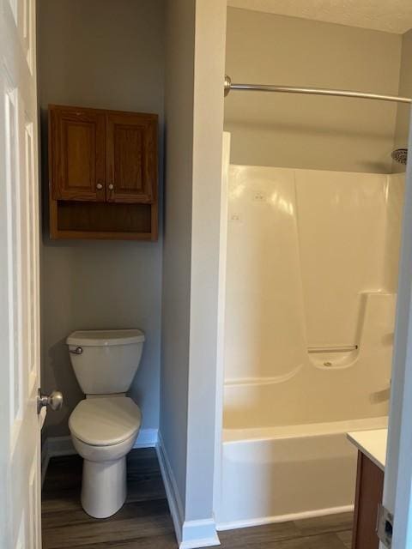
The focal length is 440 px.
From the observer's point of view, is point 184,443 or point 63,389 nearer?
point 184,443

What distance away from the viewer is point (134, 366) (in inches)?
102

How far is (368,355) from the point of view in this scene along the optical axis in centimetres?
288

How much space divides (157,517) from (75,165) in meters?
1.86

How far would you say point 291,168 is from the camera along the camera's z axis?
2.84 meters

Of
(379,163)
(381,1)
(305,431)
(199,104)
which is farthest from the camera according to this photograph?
(379,163)

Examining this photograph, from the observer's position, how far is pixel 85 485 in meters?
2.18

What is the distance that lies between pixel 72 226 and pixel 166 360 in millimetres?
967

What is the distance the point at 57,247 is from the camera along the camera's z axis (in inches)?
103

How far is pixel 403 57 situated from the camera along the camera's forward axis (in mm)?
2961

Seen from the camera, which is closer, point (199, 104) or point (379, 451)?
point (379, 451)

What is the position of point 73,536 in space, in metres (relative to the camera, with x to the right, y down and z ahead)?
(-0.60, 1.19, 2.01)

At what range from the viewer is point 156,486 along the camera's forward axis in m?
2.40

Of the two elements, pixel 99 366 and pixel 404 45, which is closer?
pixel 99 366

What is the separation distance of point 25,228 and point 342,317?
91.2 inches

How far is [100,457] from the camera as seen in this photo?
204 cm

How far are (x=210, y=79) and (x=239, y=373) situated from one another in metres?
1.67

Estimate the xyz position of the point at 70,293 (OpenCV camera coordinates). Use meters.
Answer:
(-0.81, 0.12, 2.66)

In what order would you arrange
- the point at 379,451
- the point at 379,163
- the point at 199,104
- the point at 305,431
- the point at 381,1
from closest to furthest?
the point at 379,451
the point at 199,104
the point at 305,431
the point at 381,1
the point at 379,163

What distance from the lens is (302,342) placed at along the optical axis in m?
2.79

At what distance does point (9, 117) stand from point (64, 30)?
2.09 metres

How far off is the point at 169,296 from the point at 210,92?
113cm

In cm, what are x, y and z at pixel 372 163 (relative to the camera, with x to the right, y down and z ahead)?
(114, -76, 304)
